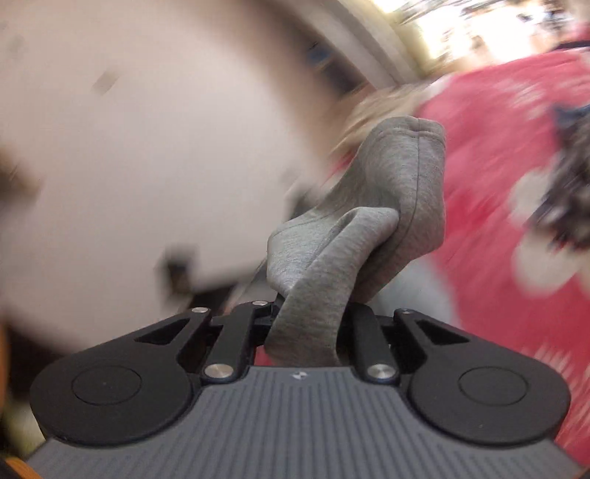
[INFO] front-most of the surface at [483, 321], the leg cuff located at [398, 184]: The leg cuff located at [398, 184].
[INFO] the surface at [507, 123] distance from viewpoint: 37 centimetres.
[INFO] depth of the surface at [384, 104]: 65 centimetres.
[INFO] real distance the leg cuff located at [398, 184] to the surface at [276, 170]: 128 centimetres.
[INFO] nearer of the surface at [305, 94] and the surface at [374, 354]: The surface at [374, 354].
